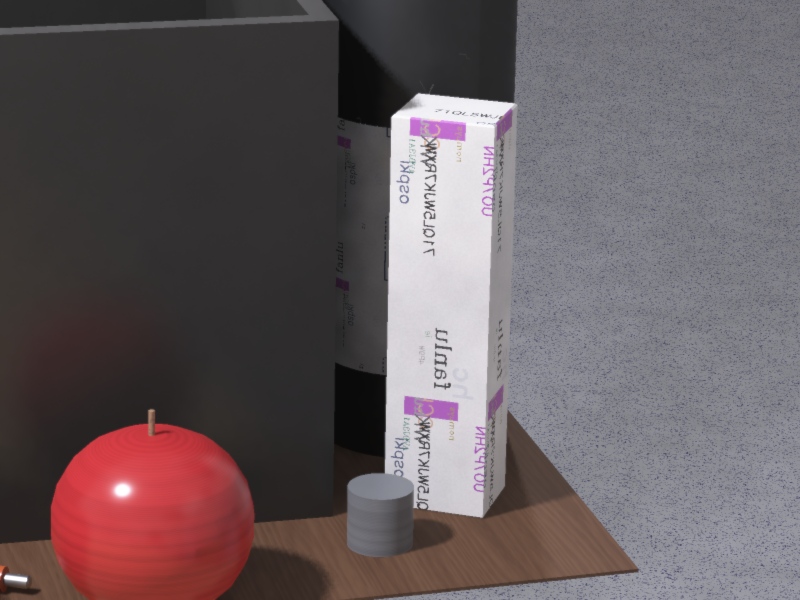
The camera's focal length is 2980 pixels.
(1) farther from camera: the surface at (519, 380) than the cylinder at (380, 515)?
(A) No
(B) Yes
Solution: (B)
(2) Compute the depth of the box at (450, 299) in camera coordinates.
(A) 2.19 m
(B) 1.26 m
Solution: (B)
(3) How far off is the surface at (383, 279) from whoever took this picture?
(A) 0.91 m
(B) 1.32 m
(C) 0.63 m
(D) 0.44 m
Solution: (B)
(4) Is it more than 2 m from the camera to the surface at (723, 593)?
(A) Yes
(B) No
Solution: (A)
